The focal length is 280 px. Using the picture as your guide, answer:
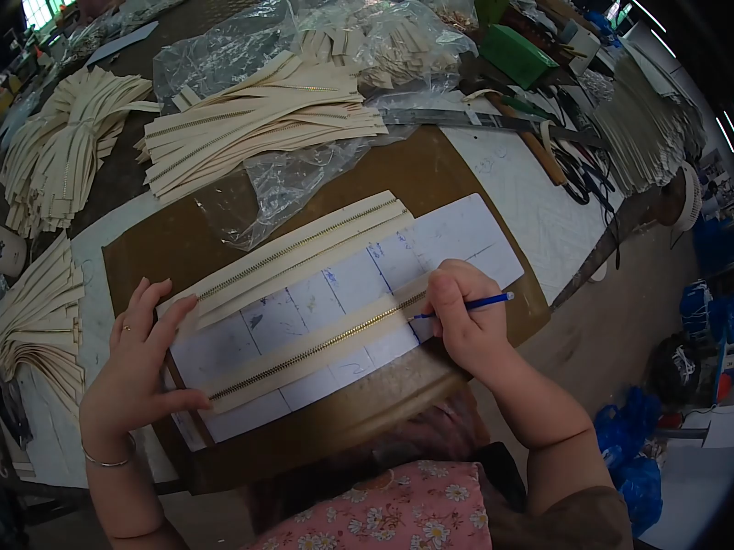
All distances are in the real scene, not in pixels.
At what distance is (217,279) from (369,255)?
0.496 feet

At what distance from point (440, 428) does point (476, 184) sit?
338 millimetres

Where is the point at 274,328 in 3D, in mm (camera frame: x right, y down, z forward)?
(-84, 49, 245)

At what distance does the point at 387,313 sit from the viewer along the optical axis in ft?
0.866

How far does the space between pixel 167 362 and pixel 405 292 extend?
24.7 cm

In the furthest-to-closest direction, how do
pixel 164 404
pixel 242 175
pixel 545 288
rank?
1. pixel 545 288
2. pixel 242 175
3. pixel 164 404

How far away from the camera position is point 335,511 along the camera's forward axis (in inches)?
7.22

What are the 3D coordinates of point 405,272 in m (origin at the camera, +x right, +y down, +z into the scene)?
(0.038, -0.002, 0.278)

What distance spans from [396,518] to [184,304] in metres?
0.263

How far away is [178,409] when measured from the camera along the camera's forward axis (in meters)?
0.188

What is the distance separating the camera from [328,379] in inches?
9.52

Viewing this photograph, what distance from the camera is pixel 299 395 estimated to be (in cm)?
23.3

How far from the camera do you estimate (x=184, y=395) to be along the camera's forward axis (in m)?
0.195

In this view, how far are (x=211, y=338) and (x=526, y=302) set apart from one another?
342 mm

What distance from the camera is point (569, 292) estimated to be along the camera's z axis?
1.085ft

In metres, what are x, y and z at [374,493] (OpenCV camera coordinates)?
(0.011, 0.203, 0.205)

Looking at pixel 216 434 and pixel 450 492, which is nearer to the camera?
pixel 450 492

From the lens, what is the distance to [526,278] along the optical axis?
305mm

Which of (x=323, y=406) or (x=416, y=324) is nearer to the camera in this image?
(x=323, y=406)

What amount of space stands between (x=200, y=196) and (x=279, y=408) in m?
0.238

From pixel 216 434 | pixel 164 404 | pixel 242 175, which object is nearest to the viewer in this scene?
pixel 164 404

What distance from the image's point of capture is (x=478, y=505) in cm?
15.8
